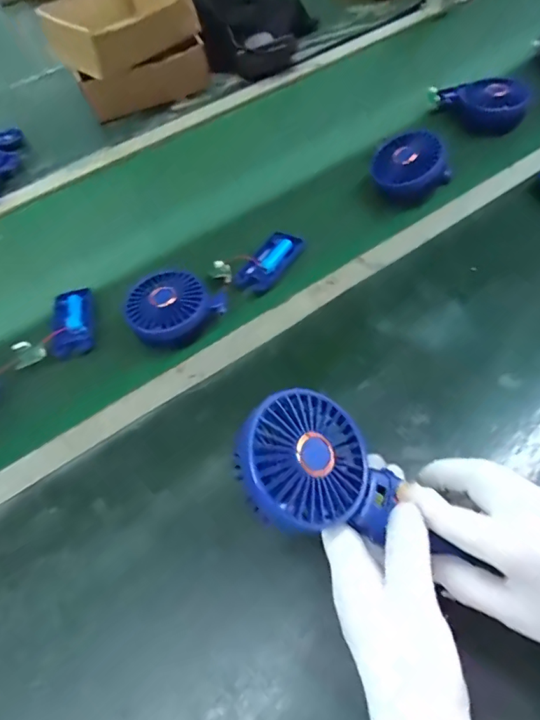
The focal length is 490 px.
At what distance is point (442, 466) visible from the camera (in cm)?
33.7

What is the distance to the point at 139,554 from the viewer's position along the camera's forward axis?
1.308 ft

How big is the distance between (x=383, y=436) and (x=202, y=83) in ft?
2.297

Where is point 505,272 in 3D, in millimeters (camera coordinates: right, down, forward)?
(265, -99, 551)

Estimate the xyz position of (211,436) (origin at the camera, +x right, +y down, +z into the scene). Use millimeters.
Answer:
(-53, 69, 442)

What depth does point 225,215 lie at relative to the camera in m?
0.848

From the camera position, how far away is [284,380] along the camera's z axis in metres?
0.469

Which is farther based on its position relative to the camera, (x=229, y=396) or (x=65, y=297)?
(x=65, y=297)

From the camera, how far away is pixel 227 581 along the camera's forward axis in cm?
38.3

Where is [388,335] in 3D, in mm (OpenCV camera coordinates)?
(118, -24, 488)

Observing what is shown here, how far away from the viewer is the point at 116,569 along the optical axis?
1.293 ft

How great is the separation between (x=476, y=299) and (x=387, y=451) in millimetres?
200

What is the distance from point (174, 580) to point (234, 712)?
9.8cm

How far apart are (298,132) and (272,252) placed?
1.197 ft

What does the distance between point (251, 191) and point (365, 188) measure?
0.712ft

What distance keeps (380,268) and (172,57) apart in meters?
0.515

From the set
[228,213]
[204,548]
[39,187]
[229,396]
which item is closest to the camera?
[204,548]

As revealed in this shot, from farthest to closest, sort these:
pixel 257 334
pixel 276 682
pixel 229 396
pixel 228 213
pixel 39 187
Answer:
pixel 228 213 → pixel 39 187 → pixel 257 334 → pixel 229 396 → pixel 276 682

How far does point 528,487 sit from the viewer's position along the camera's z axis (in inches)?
12.86

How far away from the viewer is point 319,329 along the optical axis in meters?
0.490

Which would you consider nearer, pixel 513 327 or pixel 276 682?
pixel 276 682

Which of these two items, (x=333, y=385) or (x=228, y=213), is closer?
(x=333, y=385)

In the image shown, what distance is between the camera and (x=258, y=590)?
1.241 ft
